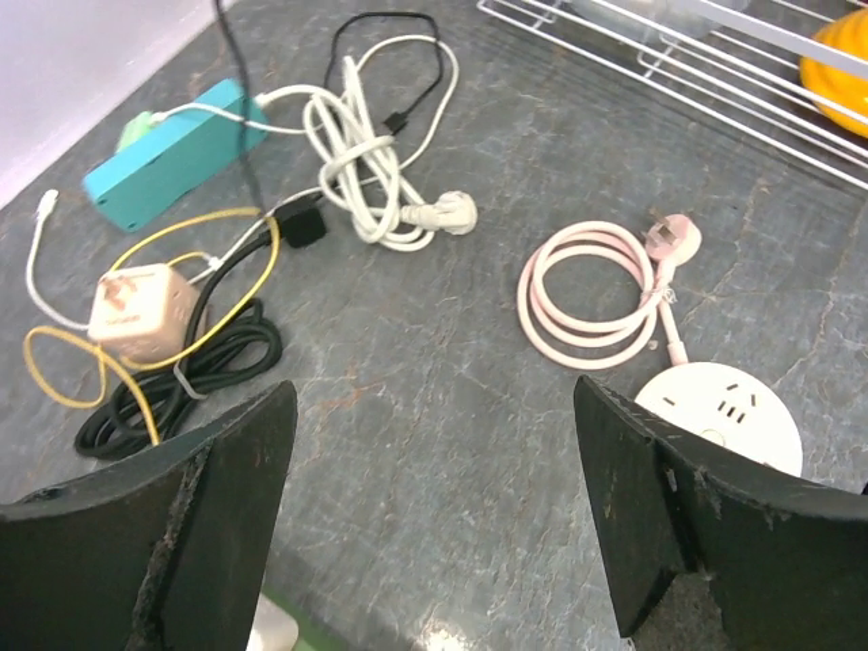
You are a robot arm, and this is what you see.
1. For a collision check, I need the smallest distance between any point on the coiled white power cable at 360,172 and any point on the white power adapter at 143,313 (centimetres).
9.8
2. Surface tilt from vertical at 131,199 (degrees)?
2
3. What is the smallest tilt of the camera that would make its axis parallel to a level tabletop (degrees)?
67
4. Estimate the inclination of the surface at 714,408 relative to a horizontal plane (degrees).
1
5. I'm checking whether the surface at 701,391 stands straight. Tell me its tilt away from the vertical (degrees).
90
